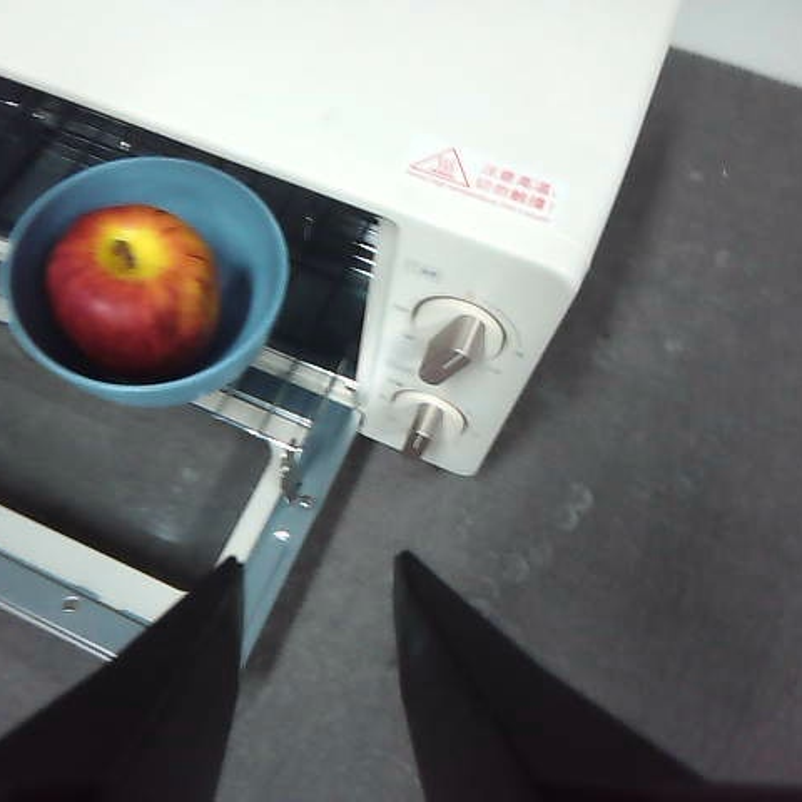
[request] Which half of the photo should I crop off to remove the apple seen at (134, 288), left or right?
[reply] left
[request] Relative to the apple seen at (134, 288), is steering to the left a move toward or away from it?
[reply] toward
